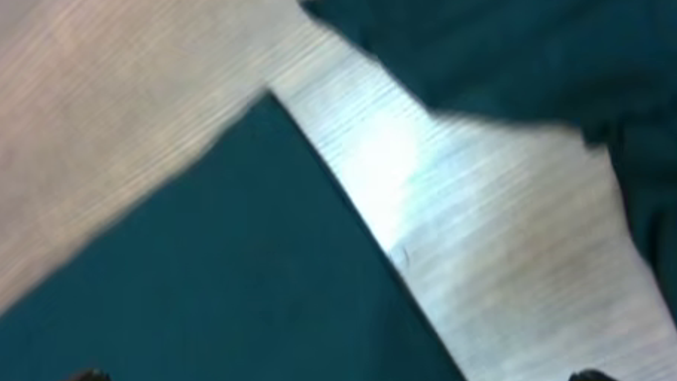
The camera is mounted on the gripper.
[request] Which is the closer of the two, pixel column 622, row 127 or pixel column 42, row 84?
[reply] pixel column 622, row 127
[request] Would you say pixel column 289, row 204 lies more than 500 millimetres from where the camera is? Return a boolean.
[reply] false
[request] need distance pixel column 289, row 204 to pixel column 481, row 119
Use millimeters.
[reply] 127 millimetres
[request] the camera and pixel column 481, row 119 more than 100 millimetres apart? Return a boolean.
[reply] true
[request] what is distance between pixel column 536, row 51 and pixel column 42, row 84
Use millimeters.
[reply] 337 millimetres
